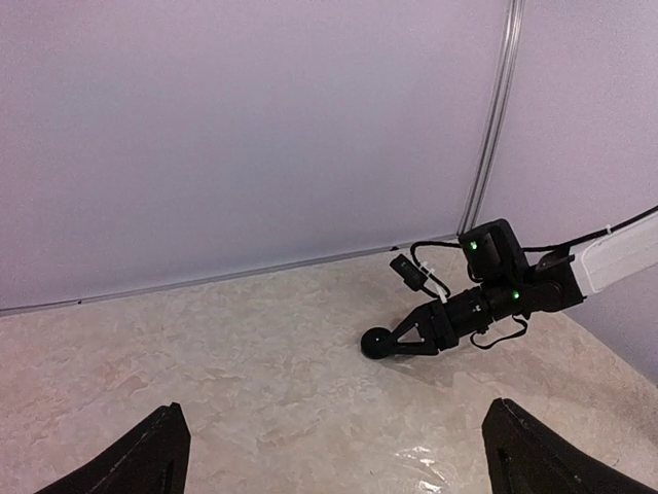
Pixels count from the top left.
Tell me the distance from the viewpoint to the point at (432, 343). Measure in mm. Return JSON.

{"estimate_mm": 444}

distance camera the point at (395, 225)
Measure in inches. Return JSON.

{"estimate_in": 32.4}

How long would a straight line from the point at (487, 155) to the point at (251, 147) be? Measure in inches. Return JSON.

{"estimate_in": 23.4}

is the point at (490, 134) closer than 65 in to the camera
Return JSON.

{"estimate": true}

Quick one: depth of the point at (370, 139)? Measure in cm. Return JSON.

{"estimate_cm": 67.5}

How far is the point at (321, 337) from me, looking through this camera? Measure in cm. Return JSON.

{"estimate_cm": 53.0}

